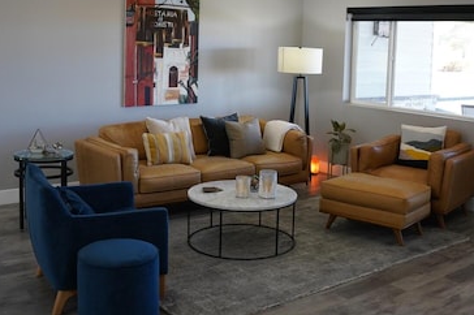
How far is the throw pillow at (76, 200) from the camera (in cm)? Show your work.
Edge pixels: (58, 187), (85, 215)
Physical size: about 23.5 cm
Size in pixels = sqrt((85 - 58)^2 + (215 - 187)^2) = 39 px
Focal length: about 570 px
Depth = focal length * physical size / size in pixels = 570 * 23.5 / 39 = 343.5 cm
